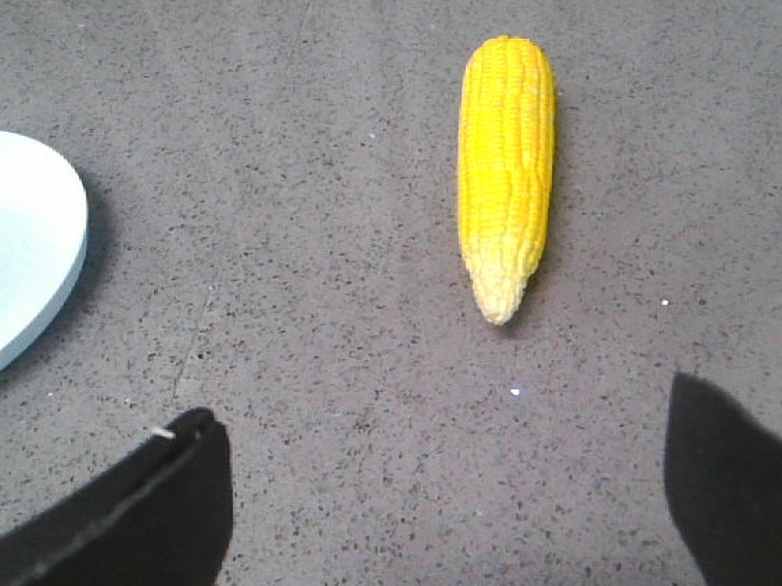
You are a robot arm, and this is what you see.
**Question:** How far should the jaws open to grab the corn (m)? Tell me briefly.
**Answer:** It's about 0.045 m across.

